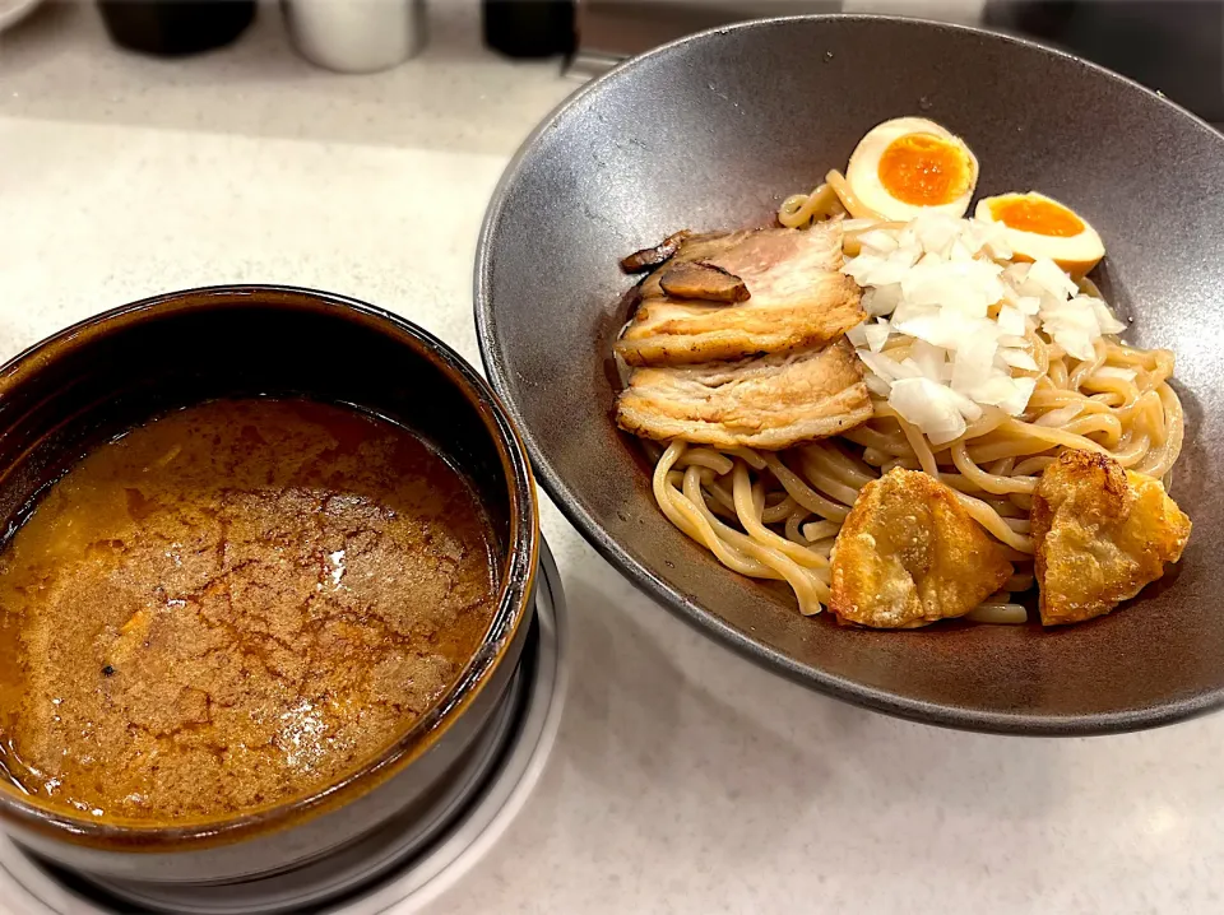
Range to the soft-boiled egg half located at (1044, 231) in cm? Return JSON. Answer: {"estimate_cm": 52.0}
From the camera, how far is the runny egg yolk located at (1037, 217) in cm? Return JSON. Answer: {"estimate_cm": 52.4}
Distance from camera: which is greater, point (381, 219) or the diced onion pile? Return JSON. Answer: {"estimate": "point (381, 219)"}
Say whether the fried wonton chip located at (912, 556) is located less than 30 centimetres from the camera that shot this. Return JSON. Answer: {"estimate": false}
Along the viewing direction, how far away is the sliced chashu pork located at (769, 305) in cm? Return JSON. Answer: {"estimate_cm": 47.2}
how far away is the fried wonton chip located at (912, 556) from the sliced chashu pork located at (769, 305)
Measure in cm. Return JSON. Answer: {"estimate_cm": 10.0}
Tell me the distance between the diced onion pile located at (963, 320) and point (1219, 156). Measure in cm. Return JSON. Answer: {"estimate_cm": 12.7}
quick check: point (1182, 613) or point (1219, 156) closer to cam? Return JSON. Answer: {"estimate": "point (1182, 613)"}
